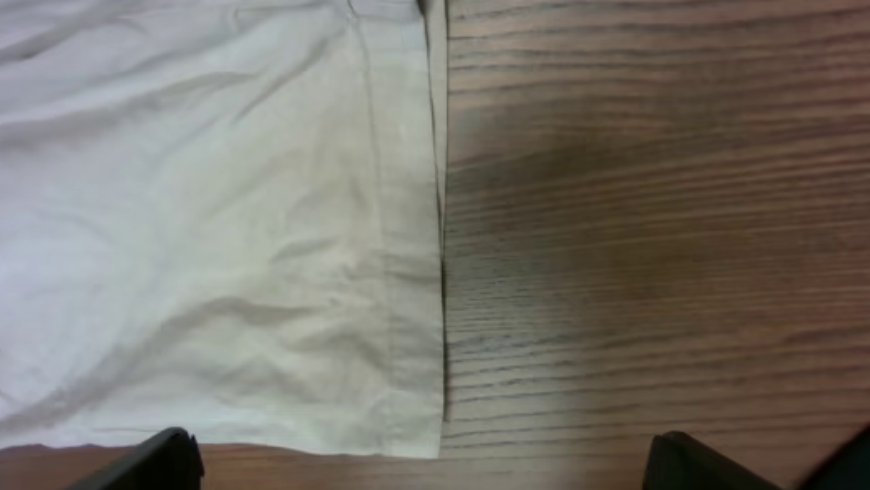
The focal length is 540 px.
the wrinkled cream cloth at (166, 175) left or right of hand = left
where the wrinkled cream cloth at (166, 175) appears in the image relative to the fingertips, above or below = above
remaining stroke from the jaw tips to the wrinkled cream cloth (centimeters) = 19
